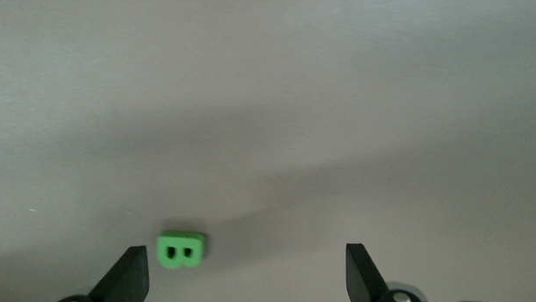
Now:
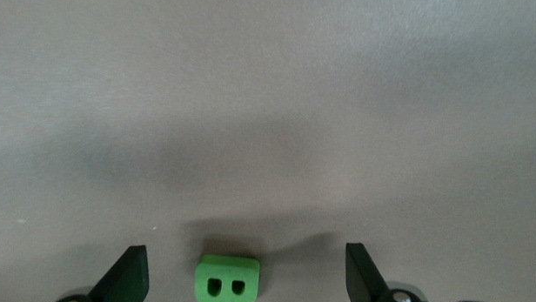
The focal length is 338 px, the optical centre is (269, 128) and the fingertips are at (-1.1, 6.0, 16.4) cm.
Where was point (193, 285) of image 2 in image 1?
[156, 251]
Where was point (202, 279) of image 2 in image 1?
[162, 247]
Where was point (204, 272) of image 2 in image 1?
[164, 243]
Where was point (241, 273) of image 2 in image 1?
[190, 243]
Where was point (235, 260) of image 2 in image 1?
[186, 233]
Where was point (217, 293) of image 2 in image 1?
[173, 257]
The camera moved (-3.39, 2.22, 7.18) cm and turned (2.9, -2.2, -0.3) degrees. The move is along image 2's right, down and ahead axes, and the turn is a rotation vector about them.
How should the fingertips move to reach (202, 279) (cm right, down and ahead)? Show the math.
Match in image 1: (162, 247)
Lens distortion: small
Corrected for the turn = (162, 247) rotated by (-2.9, 2.2, 0.3) degrees = (174, 265)
Disparity in x = 174 - 202 = -28 px
Pixels from centre = 174 - 269 = -95 px
Depth = (focal length * move right - pixels from centre * move ahead) / disparity = (338 * (-3.39) - (-95) * 7.18) / (-28) = (-1145.82 - (-682.1)) / (-28) = -463.72 / (-28) = 16.6 cm
Right of the camera = (x - centre x) * depth / focal length = (202 - 269) * 16.6 / 338 = -3.3 cm
Down from the camera = (y - centre y) * depth / focal length = (279 - 128) * 16.6 / 338 = 7.4 cm
From the fingertips = (right, down, depth) - fingertips = (-3.3, 7.4, 16.6) - (-1.1, 6.0, 16.4) = (-2.2, 1.4, 0.2) cm
Between the fingers? maybe
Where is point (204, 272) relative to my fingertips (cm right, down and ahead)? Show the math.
Match in image 1: (164, 243)
Lens distortion: small
Corrected for the turn = (164, 243) rotated by (-2.9, 2.2, 0.3) degrees = (176, 260)
Disparity in x = 176 - 204 = -28 px
Pixels from centre = 176 - 269 = -93 px
Depth = (focal length * move right - pixels from centre * move ahead) / disparity = (338 * (-3.39) - (-93) * 7.18) / (-28) = (-1145.82 - (-667.74)) / (-28) = -478.08 / (-28) = 17.1 cm
Right of the camera = (x - centre x) * depth / focal length = (204 - 269) * 17.1 / 338 = -3.3 cm
Down from the camera = (y - centre y) * depth / focal length = (272 - 128) * 17.1 / 338 = 7.3 cm
From the fingertips = (right, down, depth) - fingertips = (-3.3, 7.3, 17.1) - (-1.1, 6.0, 16.4) = (-2.2, 1.3, 0.7) cm
Between the fingers? maybe
